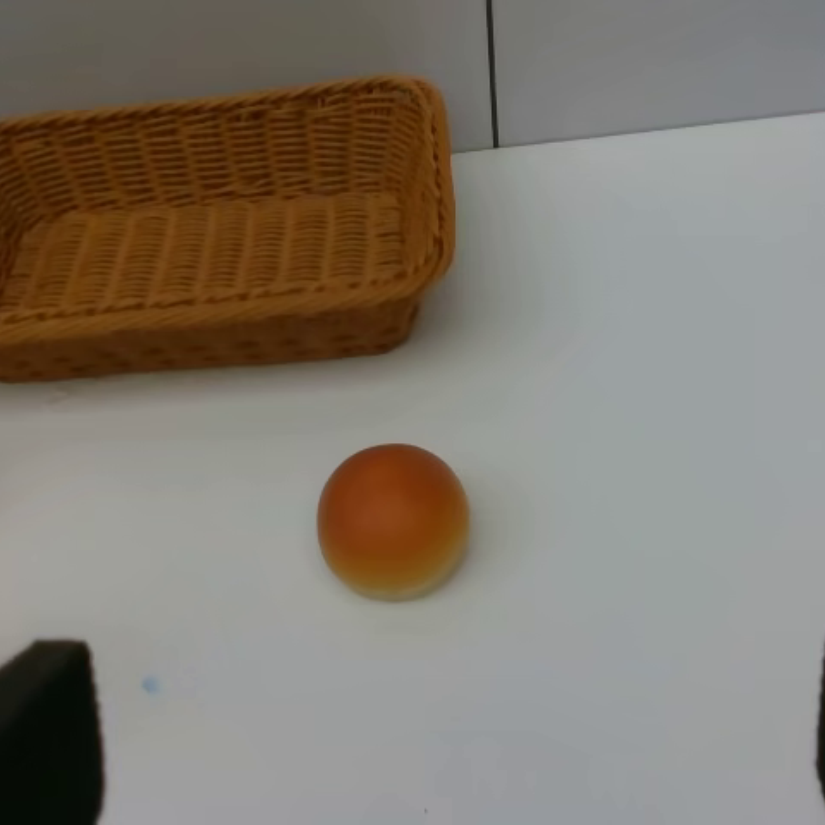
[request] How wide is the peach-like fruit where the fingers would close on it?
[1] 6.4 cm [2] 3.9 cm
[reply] [1] 6.4 cm
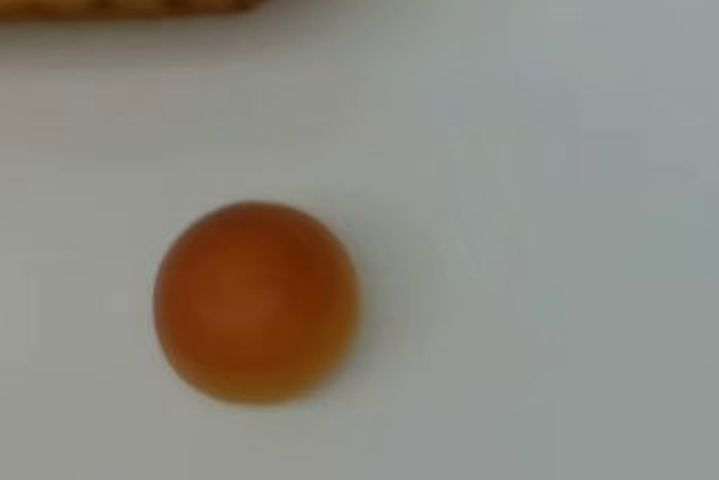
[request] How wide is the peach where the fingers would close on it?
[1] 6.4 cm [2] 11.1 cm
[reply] [1] 6.4 cm
